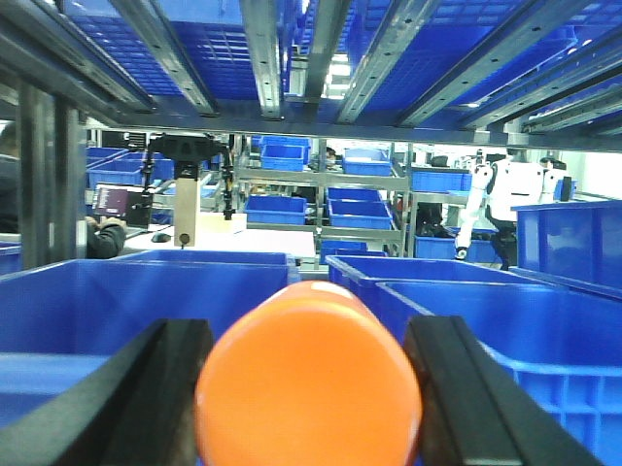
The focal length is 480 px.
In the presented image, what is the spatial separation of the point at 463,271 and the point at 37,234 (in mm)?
879

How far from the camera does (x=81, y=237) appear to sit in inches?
39.11

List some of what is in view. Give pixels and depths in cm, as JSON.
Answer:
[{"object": "large orange cylinder", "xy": [309, 389], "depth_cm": 9.1}]

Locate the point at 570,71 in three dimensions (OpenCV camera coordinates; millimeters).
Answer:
(406, -210, 702)

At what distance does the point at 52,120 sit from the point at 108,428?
0.963 m

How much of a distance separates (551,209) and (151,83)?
0.823m

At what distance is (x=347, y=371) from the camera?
0.092m

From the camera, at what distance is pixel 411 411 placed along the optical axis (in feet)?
0.301

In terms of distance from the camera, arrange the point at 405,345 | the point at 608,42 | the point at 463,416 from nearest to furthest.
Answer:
the point at 463,416 < the point at 405,345 < the point at 608,42

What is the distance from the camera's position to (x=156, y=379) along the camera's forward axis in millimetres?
98

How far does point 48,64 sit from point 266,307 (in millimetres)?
731

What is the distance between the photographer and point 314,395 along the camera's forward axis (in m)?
0.091

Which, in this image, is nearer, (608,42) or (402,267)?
(608,42)

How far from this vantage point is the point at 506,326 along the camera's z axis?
771mm

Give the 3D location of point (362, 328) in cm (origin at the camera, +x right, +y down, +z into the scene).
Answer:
(1.3, 2.2, 9.4)

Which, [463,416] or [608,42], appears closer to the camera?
[463,416]

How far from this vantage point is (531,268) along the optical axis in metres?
1.037

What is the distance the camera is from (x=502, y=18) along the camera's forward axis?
1.946 feet
